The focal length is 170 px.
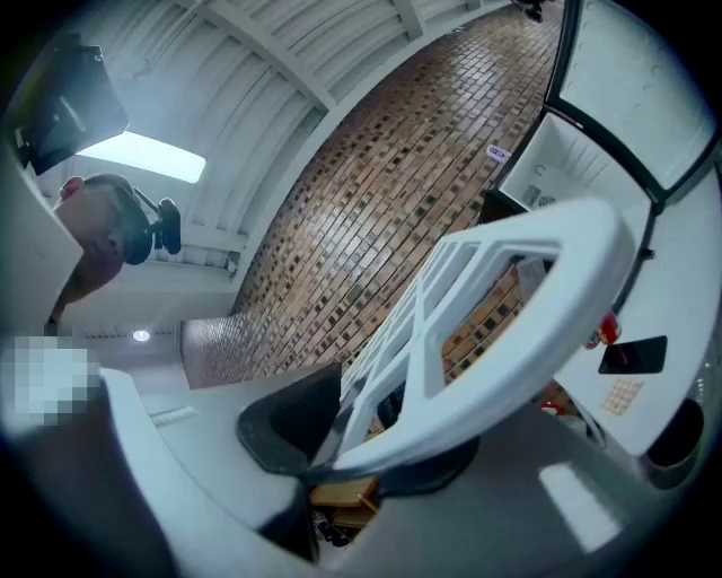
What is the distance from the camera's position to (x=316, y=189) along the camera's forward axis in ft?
3.425

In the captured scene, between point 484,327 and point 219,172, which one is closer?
point 484,327

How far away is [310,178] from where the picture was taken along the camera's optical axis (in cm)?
107.8

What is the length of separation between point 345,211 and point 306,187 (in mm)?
445

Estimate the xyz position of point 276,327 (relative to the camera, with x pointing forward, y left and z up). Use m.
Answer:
(1.161, 0.623, -0.320)

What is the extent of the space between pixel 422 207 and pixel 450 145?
386 mm

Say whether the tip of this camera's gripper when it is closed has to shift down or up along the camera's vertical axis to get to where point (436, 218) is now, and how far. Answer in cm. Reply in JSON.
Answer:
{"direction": "up", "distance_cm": 34.8}

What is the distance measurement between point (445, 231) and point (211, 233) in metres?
1.877

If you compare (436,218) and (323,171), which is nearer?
(436,218)

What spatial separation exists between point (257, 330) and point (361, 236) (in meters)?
1.162

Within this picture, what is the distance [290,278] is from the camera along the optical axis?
3.629ft

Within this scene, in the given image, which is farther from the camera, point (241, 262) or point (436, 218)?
point (241, 262)

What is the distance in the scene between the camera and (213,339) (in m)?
1.881

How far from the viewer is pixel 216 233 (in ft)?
4.261

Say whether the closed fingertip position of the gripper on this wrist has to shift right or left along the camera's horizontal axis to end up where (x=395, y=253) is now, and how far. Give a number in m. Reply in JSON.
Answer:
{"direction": "right", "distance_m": 0.164}

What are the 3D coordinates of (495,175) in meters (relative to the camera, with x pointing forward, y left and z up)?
(0.565, -0.596, 0.485)

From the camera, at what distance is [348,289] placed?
0.890 meters

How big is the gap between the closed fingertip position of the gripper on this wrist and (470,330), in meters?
0.695

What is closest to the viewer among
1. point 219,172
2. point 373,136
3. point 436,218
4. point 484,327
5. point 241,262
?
point 484,327

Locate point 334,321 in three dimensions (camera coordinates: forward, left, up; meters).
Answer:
(0.923, 0.150, -0.202)

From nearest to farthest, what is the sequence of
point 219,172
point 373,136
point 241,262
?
point 373,136, point 219,172, point 241,262

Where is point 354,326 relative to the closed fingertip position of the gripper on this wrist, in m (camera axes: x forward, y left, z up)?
(0.756, 0.028, -0.165)

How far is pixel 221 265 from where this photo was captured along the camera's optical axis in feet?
5.185

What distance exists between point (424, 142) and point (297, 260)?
3.371 ft

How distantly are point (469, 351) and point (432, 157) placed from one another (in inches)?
36.34

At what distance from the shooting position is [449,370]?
2.107ft

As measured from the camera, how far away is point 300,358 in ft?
3.397
